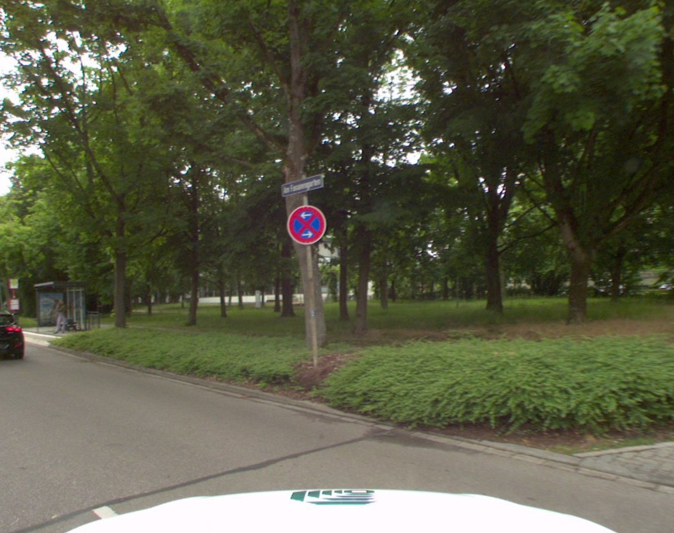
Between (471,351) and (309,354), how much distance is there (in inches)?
125

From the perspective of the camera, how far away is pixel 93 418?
6.76m

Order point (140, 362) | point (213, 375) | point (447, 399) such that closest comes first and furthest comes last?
1. point (447, 399)
2. point (213, 375)
3. point (140, 362)

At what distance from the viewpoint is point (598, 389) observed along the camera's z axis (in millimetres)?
5343

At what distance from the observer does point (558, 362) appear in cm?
582

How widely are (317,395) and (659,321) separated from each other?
11423 mm

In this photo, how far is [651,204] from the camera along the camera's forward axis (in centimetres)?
1465

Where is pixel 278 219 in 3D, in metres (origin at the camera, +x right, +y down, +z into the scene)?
(-1.90, -1.46, 16.47)

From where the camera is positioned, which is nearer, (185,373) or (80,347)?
(185,373)

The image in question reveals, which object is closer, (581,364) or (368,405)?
(581,364)

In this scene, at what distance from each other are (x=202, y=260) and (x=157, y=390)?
47.3 ft

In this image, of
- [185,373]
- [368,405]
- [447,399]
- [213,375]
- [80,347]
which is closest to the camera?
[447,399]

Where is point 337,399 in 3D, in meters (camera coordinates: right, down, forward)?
(0.00, 1.83, 7.06)

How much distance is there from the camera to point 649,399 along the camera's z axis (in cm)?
523

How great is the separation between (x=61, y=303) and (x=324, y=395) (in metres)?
21.7

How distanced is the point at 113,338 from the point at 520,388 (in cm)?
1330

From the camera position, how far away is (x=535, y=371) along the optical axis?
18.5 feet

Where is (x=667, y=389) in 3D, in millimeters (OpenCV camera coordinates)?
(3349, 1244, 5241)

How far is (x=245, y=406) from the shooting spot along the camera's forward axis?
295 inches

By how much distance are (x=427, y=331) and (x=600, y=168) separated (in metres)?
6.26

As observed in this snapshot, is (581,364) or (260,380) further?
(260,380)

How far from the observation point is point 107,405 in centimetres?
774

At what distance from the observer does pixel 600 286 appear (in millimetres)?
41347
